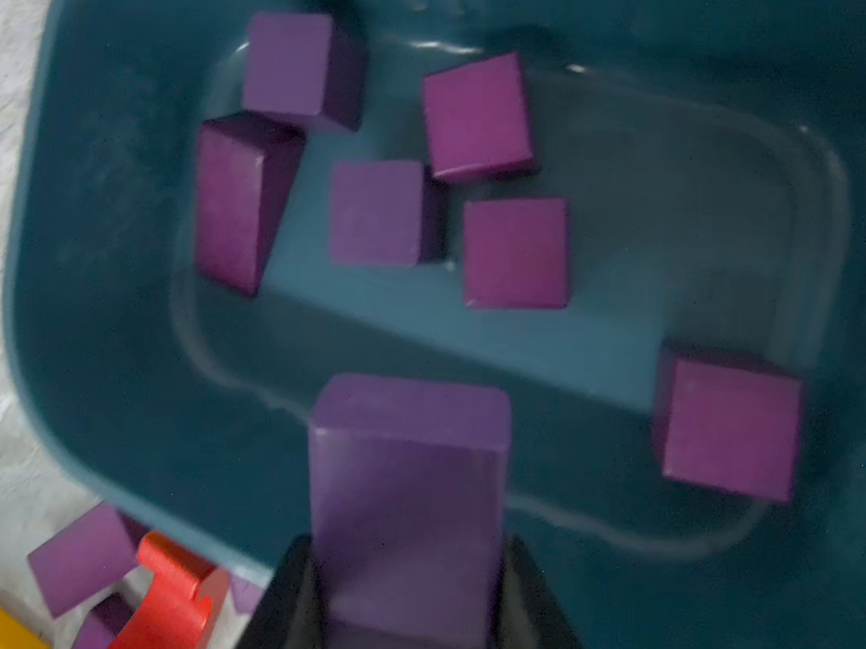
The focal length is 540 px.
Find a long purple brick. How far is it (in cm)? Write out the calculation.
Pixel: (85, 558)
Endpoints: (66, 526), (110, 587)
Size in the image = sqrt((110 - 66)**2 + (587 - 526)**2) = 75 px
Real size ~ 2.8 cm
Distance = focal length * real size / size in the image = 540 * 2.8 / 75 = 20.2 cm
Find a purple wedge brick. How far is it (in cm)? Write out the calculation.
Pixel: (250, 148)
Endpoints: (197, 188), (281, 215)
Size in the image = sqrt((281 - 197)**2 + (215 - 188)**2) = 88 px
Real size ~ 3.0 cm
Distance = focal length * real size / size in the image = 540 * 3.0 / 88 = 18.4 cm
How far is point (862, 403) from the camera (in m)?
0.13
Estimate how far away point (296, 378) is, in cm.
18.6
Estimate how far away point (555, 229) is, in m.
0.14
